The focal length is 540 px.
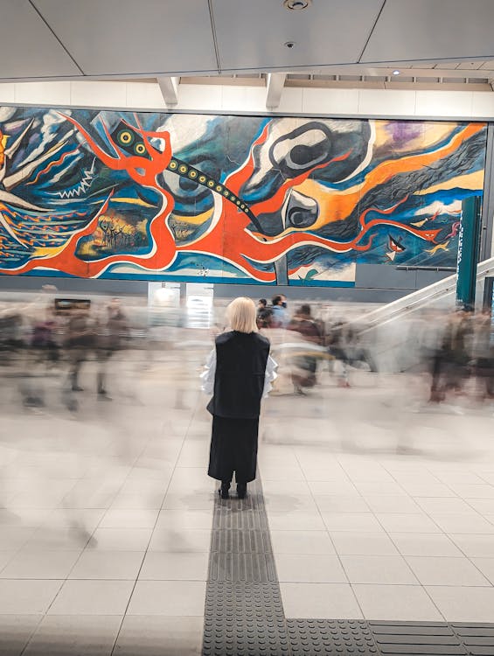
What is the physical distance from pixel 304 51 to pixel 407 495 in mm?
3248

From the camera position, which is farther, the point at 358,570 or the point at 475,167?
the point at 475,167

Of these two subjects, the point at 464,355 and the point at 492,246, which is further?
the point at 492,246

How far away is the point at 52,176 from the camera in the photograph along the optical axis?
1384 cm

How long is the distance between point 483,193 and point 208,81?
302 inches

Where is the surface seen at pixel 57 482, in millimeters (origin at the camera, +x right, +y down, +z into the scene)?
(-1467, 1193, 4137)

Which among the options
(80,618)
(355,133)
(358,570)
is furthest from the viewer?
(355,133)

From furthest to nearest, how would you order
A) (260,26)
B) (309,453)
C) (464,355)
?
1. (464,355)
2. (309,453)
3. (260,26)

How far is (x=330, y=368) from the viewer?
28.1 ft

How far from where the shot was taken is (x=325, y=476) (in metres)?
4.46

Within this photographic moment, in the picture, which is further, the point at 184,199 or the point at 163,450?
the point at 184,199

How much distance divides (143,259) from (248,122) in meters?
4.42

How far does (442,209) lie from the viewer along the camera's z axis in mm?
13930

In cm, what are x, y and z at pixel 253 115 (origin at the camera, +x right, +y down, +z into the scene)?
(16, -542, 1368)

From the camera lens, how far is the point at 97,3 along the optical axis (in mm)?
1641

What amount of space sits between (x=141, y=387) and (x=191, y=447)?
10.1ft

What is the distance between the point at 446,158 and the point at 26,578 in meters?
14.0

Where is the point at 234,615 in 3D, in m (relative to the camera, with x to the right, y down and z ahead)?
(-0.06, 1.32, 2.46)

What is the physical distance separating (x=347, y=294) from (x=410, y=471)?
31.4 ft

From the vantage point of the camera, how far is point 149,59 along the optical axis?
208cm

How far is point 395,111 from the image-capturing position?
13695 millimetres

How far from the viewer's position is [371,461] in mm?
4906

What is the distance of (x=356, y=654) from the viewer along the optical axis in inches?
86.2
